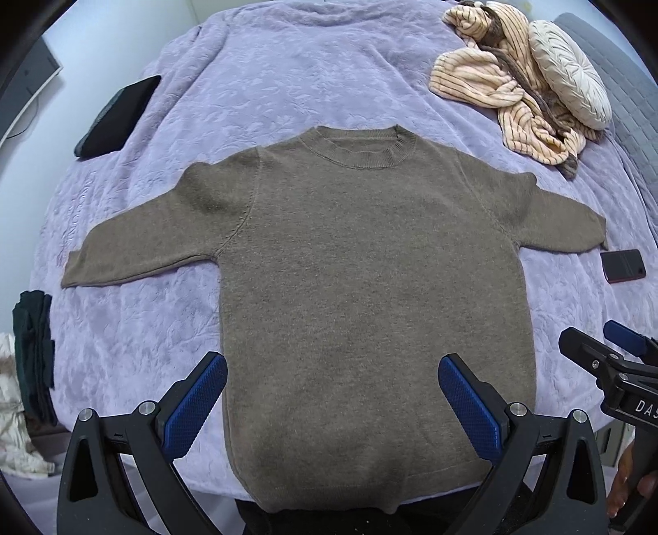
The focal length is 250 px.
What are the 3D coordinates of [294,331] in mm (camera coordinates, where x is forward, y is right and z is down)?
(277, -40, 57)

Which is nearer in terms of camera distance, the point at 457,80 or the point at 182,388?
the point at 182,388

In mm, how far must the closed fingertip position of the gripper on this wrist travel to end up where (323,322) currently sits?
150

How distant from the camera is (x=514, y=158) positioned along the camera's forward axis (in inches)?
14.46

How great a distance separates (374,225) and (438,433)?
266mm

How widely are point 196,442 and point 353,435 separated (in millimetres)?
193

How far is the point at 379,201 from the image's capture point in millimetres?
332

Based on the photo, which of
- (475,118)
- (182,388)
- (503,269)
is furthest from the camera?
(475,118)

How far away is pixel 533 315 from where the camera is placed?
11.04 inches

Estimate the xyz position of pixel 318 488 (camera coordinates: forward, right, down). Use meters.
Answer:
(0.212, -0.014, 0.230)

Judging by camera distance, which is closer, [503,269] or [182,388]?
[182,388]

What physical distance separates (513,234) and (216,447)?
0.506m

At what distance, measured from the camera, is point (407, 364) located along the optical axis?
26.1 cm

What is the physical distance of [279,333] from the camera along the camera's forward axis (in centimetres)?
27.6

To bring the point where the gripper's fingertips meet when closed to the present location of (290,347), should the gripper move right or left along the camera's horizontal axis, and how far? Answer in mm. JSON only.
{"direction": "left", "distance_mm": 45}

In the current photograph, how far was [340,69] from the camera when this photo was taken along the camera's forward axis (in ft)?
1.415

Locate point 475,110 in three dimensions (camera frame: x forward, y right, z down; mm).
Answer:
(410, 325, -383)

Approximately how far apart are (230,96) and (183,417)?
0.578 m

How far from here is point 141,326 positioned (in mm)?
280

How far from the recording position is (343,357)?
10.47 inches

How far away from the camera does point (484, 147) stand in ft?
1.205

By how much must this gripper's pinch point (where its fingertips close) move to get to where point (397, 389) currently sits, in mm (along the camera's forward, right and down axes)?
(120, 72, 83)

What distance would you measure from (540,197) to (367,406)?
0.465 metres

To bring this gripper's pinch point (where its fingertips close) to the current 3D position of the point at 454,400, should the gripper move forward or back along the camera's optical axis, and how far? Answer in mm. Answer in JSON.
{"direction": "back", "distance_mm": 40}

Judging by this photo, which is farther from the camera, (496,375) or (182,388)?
(496,375)

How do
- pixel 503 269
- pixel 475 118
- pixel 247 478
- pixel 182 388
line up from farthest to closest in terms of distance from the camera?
pixel 475 118
pixel 503 269
pixel 247 478
pixel 182 388

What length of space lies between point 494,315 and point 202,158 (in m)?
0.498
